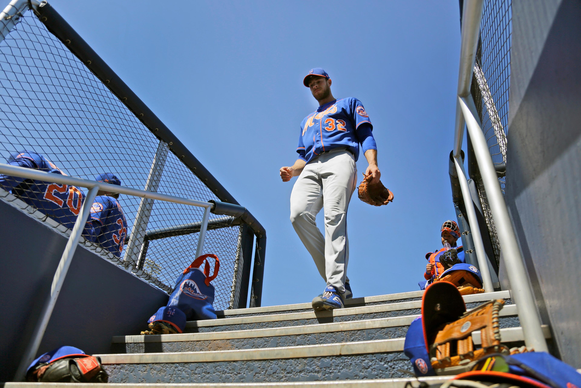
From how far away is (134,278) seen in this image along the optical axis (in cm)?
262

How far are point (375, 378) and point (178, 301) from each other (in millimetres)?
1642

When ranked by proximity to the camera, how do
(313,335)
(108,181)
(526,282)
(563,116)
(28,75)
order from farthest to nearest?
(108,181) → (28,75) → (313,335) → (526,282) → (563,116)

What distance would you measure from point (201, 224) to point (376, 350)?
90.3 inches

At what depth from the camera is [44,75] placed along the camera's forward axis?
237 cm

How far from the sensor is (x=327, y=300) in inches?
83.0

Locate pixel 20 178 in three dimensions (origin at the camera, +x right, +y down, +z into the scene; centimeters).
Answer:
(-155, -9, 218)

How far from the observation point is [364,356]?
1.42m

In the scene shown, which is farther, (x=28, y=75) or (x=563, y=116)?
(x=28, y=75)

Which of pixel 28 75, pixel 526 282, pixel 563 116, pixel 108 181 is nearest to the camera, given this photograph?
pixel 563 116

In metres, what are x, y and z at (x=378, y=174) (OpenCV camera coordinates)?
(0.57, -0.13, 2.50)

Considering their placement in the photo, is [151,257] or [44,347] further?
[151,257]

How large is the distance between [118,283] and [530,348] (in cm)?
228

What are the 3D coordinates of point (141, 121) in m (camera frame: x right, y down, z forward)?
(-1.27, -0.62, 3.26)

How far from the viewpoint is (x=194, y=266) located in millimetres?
3070

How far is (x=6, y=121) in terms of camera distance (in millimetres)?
2041

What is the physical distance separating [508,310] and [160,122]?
117 inches

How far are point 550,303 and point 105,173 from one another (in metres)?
2.66

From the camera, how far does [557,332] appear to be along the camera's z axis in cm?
116

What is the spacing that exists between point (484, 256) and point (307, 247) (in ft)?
3.69

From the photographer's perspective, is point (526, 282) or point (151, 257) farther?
point (151, 257)

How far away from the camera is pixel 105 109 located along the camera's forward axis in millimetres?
2916

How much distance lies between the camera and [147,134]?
3293mm
